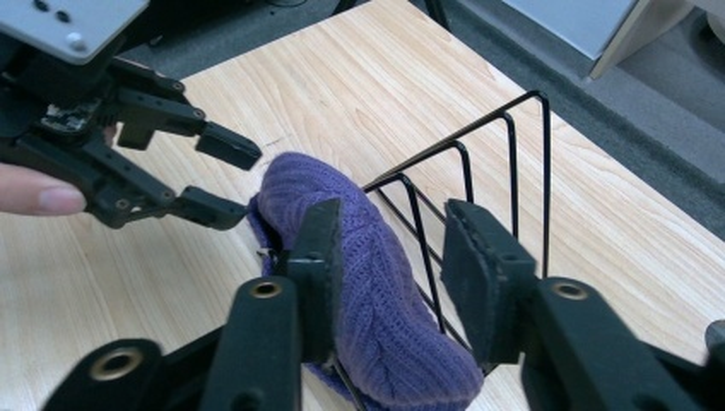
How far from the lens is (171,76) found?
1291 mm

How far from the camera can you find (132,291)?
310 millimetres

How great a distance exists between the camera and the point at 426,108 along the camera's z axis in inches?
16.53

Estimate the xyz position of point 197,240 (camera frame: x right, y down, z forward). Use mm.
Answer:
(-148, 31, 335)

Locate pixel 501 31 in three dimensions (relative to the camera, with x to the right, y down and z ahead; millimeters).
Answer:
(530, -658, 1389)

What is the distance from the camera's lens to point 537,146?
39.4 cm

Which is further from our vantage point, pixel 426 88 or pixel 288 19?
pixel 288 19

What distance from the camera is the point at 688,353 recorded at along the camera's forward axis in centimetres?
29.2

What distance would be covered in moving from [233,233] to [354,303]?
0.754ft

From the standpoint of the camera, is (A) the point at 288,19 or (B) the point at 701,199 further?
(A) the point at 288,19

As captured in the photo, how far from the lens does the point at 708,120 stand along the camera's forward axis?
1.17 meters

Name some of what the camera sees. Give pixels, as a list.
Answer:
- rack wire [515,172]

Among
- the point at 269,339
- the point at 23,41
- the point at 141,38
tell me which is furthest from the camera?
the point at 141,38

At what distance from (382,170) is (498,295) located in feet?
1.01

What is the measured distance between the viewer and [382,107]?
0.42m

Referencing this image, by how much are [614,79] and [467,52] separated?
1115 mm

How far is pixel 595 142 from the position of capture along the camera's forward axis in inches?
44.57

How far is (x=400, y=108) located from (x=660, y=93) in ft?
4.22
